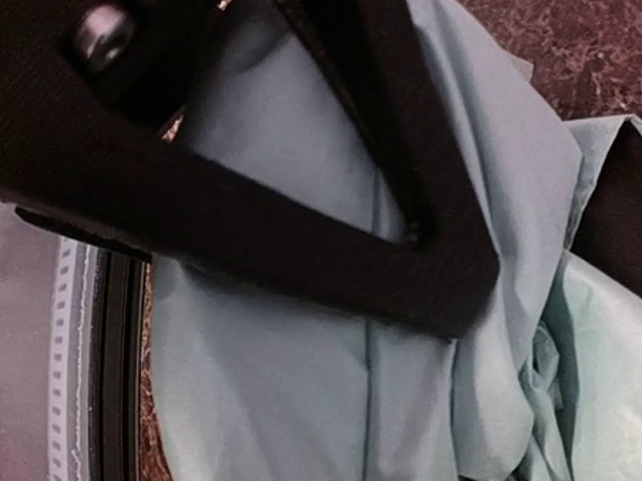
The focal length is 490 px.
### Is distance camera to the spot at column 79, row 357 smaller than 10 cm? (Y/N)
N.

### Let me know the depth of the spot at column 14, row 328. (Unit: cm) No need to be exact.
Approximately 35 cm.

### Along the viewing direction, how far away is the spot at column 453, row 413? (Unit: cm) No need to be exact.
Approximately 7 cm.

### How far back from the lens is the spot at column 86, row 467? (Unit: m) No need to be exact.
Approximately 0.22 m.

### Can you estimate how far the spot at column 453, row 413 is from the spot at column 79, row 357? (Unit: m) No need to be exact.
Approximately 0.23 m.

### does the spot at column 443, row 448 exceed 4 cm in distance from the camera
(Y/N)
Y.

